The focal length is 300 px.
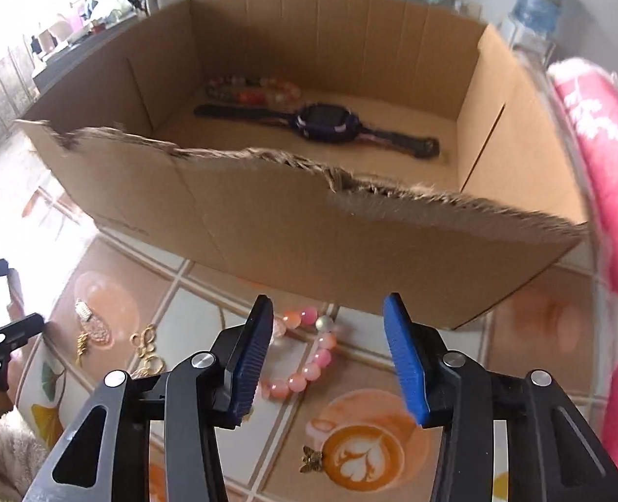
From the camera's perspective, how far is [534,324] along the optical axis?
150mm

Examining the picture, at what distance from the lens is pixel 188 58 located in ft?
0.844

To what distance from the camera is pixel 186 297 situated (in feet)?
0.574

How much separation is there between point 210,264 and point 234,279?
1.8 cm

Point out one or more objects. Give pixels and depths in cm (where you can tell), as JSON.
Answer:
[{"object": "small butterfly charm", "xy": [312, 458], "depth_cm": 12.9}, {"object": "pink bead bracelet", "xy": [305, 361]}, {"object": "dark watch", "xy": [327, 124], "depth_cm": 22.5}, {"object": "cardboard box", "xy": [371, 241], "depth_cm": 9.9}]

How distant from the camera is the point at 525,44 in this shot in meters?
0.919

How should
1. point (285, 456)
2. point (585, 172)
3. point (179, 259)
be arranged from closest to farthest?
point (285, 456) → point (179, 259) → point (585, 172)

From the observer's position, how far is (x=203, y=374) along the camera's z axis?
7.3cm

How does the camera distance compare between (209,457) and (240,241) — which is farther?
(240,241)

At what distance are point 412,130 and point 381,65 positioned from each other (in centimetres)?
6.9

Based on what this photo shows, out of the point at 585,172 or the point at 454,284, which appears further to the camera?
the point at 585,172

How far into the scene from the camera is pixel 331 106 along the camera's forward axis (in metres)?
0.236

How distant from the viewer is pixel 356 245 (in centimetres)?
10.4

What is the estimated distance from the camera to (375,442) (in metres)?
0.132

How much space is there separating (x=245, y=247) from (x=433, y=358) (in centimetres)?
9.4

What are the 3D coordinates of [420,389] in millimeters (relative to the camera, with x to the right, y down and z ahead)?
(28, 37, 69)

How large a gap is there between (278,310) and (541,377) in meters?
0.138

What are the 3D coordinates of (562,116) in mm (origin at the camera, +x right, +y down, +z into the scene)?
(334, -173, 261)
